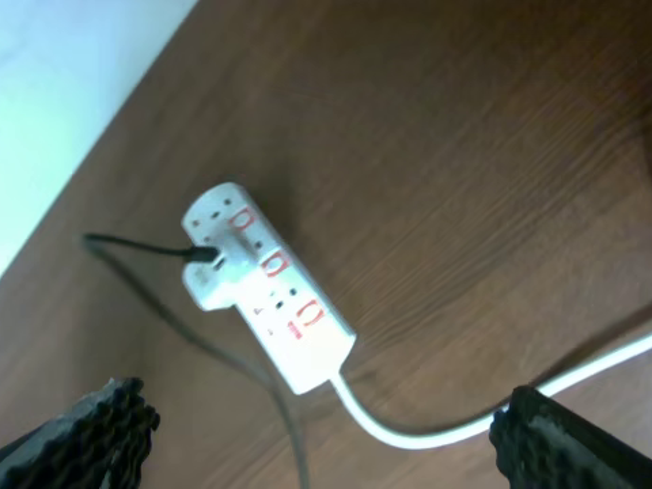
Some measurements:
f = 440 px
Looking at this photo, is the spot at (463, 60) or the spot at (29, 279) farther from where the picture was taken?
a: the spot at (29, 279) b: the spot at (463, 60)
a
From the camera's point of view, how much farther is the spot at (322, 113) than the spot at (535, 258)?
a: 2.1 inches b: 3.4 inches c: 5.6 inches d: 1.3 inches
b
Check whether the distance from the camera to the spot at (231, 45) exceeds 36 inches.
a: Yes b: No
b
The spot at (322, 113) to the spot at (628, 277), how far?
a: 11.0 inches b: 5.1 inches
a
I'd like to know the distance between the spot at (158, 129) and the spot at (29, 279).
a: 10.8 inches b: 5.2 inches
a
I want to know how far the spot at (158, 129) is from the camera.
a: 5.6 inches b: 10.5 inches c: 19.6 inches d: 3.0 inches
c
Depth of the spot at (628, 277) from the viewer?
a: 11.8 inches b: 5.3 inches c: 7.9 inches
a
